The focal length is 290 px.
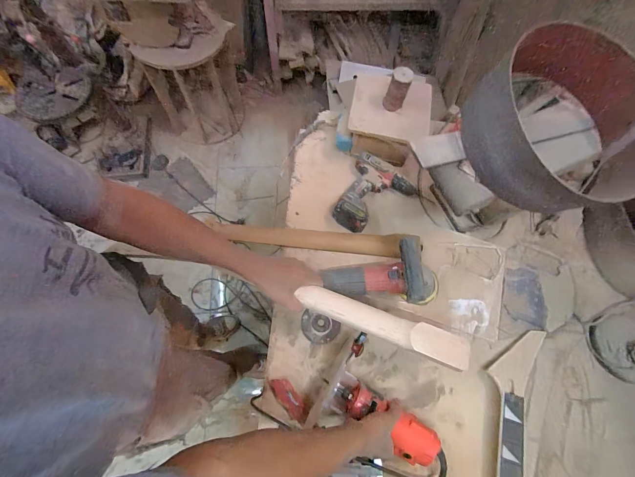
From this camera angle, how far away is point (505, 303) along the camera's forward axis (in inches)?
26.79

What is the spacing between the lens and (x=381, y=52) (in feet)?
5.39

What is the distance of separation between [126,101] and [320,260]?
59.25 inches

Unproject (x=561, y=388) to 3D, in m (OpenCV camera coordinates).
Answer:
(0.522, 0.320, 0.613)

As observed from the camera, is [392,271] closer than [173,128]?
Yes

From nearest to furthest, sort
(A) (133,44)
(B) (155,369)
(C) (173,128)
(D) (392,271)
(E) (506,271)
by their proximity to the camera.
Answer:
1. (B) (155,369)
2. (D) (392,271)
3. (E) (506,271)
4. (A) (133,44)
5. (C) (173,128)

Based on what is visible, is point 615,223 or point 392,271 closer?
point 392,271

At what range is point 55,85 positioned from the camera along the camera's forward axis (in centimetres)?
110.5

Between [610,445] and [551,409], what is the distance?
0.14 m

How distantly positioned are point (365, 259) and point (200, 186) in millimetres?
1141

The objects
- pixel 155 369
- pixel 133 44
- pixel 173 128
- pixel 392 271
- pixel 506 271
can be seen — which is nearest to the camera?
pixel 155 369

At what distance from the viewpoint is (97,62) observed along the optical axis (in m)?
1.30

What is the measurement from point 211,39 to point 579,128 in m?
1.36

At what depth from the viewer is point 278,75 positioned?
1.71 metres

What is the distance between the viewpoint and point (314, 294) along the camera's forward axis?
0.53 meters

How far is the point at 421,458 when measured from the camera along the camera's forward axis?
20.10 inches

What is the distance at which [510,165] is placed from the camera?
0.44m

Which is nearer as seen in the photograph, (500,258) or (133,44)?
(500,258)

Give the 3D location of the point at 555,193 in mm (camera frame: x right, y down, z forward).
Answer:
(350, -67, 422)

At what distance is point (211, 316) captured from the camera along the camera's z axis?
1.29 m

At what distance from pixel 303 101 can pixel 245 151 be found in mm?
511

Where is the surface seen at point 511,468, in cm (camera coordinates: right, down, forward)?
(35.8, 42.3, 52.8)

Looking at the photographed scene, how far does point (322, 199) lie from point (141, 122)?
1356 millimetres
